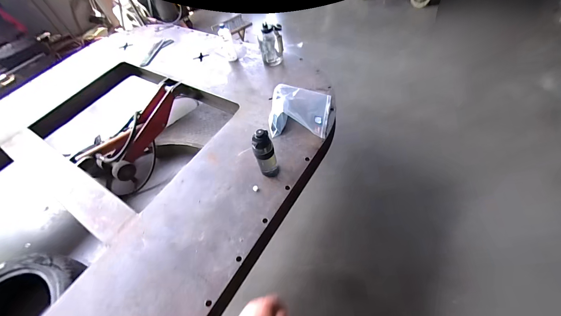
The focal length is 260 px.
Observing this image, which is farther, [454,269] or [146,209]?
[454,269]

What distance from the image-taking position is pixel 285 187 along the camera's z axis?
40.48 inches

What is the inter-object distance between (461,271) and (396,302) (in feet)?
1.481

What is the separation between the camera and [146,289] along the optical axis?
2.862 feet

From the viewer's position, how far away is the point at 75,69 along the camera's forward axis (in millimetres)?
1711

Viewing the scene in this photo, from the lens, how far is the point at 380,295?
1375mm

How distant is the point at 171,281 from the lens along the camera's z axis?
87.6 centimetres

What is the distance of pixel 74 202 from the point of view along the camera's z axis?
1.146 meters

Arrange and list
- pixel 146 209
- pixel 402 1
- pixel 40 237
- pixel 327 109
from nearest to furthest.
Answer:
pixel 146 209 < pixel 327 109 < pixel 40 237 < pixel 402 1

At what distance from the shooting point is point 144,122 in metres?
1.446

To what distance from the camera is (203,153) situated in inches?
46.51

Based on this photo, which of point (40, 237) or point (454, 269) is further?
point (40, 237)

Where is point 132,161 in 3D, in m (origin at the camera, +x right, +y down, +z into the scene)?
(-0.840, 0.018, 1.464)

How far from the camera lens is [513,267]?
1.396 metres

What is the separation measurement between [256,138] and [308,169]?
311 millimetres

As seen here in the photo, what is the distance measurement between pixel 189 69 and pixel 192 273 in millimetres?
1205

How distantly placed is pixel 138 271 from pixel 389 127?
168.5 centimetres

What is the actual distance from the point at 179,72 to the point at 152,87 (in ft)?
1.749

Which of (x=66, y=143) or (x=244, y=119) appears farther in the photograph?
(x=66, y=143)

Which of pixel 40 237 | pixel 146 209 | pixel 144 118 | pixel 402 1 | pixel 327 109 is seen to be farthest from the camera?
pixel 402 1

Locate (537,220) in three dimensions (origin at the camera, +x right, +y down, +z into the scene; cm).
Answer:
(137.1, 33.6, 138.4)

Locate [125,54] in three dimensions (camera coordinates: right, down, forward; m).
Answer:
(-1.070, -0.717, 1.787)

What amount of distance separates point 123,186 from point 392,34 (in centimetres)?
266.4
